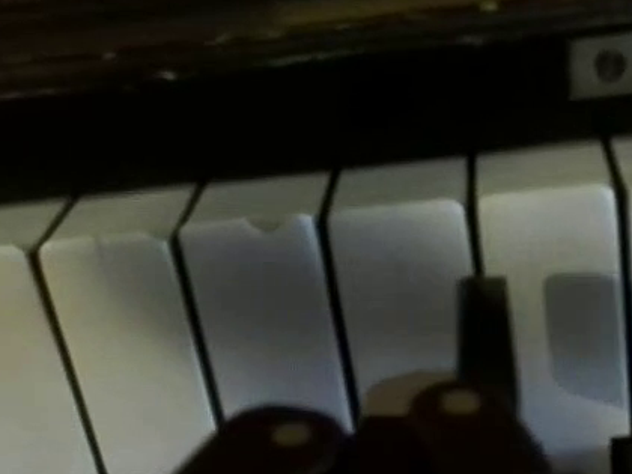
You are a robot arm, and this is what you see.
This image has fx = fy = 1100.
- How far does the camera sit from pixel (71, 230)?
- 190 mm
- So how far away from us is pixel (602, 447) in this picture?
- 191 mm
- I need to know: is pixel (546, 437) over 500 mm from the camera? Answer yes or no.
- No
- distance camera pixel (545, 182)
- 174 mm
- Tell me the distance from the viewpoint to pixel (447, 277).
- 180 mm
